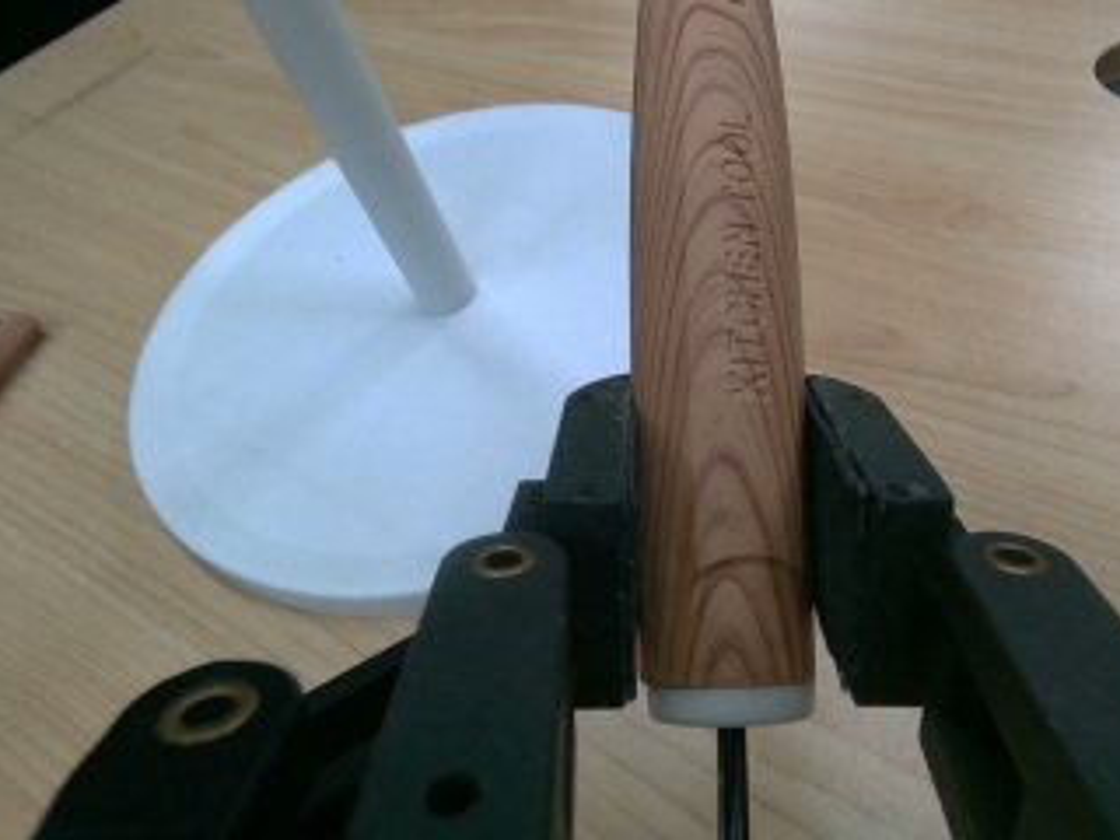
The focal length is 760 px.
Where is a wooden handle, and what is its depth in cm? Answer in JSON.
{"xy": [719, 341], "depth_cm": 9.3}
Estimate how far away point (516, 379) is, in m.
0.224
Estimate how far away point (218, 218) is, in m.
0.305
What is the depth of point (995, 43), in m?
0.305
